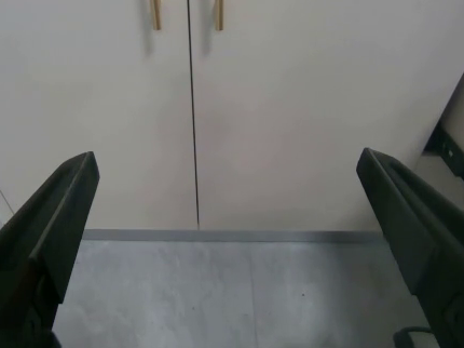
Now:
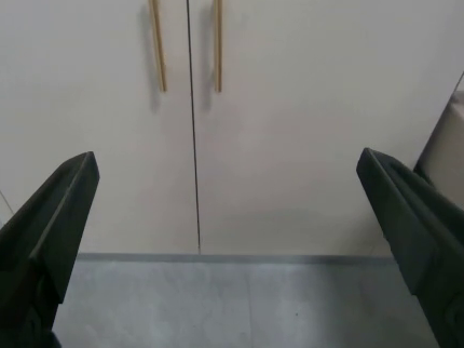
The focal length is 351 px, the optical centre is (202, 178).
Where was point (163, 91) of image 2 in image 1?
[157, 31]
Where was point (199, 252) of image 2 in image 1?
[198, 228]
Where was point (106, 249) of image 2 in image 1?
[97, 224]
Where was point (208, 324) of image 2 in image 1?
[208, 306]
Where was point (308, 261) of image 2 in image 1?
[312, 239]
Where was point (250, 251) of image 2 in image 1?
[253, 227]
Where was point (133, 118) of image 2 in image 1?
[124, 68]
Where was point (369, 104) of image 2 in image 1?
[386, 51]
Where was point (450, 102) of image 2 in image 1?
out of view
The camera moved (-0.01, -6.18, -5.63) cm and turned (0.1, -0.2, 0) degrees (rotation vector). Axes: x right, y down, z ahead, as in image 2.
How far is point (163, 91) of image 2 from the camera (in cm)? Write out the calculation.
In image 1: (157, 31)
Lens distortion: small
With the camera's turn undone = (157, 31) rotated by (-0.1, 0.2, 0) degrees = (158, 32)
Parallax in y = 32 - 91 = -59 px
Pixels from centre = 32 - 178 = -146 px
Depth = (focal length * move down - pixels from centre * move ahead) / parallax = (351 * (-6.18) - (-146) * (-5.63)) / (-59) = (-2169.18 - 821.98) / (-59) = -2991.16 / (-59) = 50.7 cm
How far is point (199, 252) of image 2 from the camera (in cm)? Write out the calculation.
In image 1: (198, 228)
Lens distortion: small
With the camera's turn undone = (198, 228) rotated by (-0.1, 0.2, 0) degrees = (199, 229)
Parallax in y = 229 - 252 = -23 px
Pixels from centre = 229 - 178 = 51 px
Depth = (focal length * move down - pixels from centre * move ahead) / parallax = (351 * (-6.18) - 51 * (-5.63)) / (-23) = (-2169.18 - (-287.13)) / (-23) = -1882.05 / (-23) = 81.8 cm
